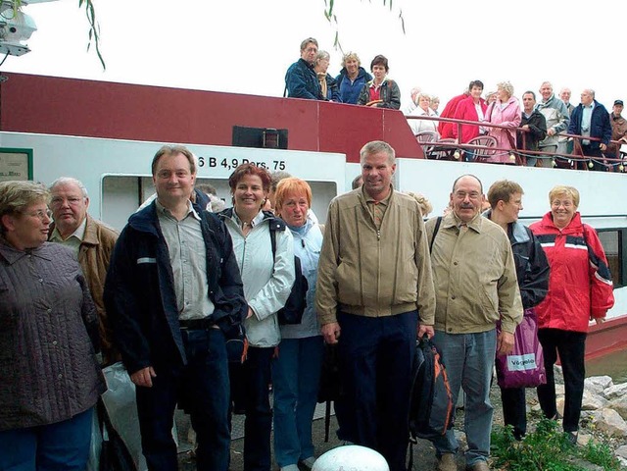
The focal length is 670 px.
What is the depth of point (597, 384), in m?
8.672
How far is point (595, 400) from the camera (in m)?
6.922
